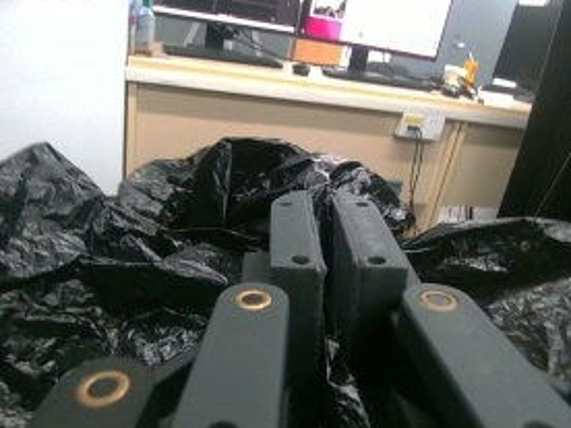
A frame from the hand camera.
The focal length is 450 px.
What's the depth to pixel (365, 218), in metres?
0.101 metres
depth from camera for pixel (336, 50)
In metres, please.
2.042 metres
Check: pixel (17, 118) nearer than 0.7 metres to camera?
no
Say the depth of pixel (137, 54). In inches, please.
53.2 inches
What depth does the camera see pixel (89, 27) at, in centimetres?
121.2 centimetres
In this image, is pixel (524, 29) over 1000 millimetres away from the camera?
yes
